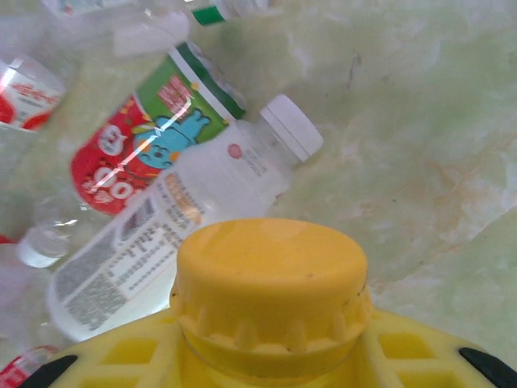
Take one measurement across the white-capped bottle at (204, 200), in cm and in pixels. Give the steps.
True span ≈ 19.5 cm
Endpoints: (64, 332), (301, 111)
Span in the image = √((301 − 64)² + (332 − 111)²) = 324 px
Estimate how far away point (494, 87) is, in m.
0.19
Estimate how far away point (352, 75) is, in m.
0.21
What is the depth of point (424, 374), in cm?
5.4
